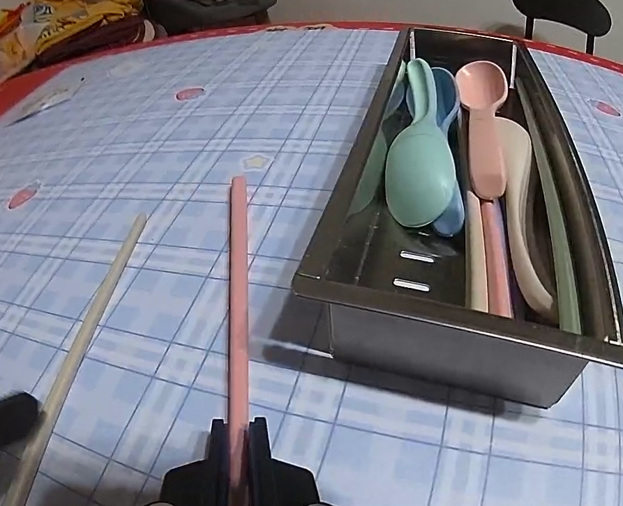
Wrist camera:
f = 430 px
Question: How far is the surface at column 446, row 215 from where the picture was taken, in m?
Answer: 0.175m.

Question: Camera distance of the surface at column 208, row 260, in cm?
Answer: 18.4cm.

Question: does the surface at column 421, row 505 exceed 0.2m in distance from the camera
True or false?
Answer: False.

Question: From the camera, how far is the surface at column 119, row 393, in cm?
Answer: 13.8cm.

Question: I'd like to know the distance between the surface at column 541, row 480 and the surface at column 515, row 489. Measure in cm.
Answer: 1.0cm.

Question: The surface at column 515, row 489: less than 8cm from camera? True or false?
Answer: False.

